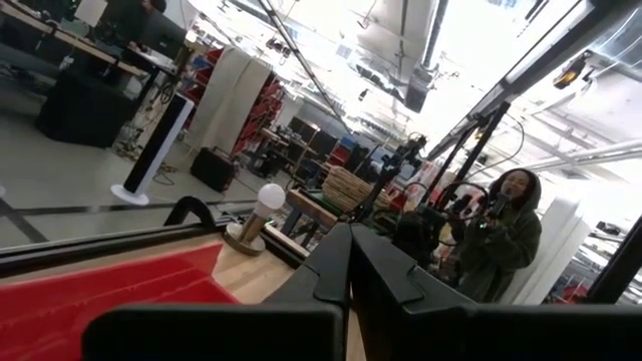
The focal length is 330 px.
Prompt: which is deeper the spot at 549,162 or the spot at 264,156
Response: Measured from the camera, the farther of the spot at 549,162 and the spot at 264,156 is the spot at 264,156.

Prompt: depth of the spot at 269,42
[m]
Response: In this image, the depth of the spot at 269,42 is roughly 5.01m.

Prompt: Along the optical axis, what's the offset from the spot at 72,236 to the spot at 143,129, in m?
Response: The depth offset of the spot at 143,129 relative to the spot at 72,236 is 1.87m.

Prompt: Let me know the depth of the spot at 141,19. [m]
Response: The picture puts the spot at 141,19 at a depth of 3.51m.

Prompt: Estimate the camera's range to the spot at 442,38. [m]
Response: From the viewpoint of this photo, the spot at 442,38 is 3.73m away.

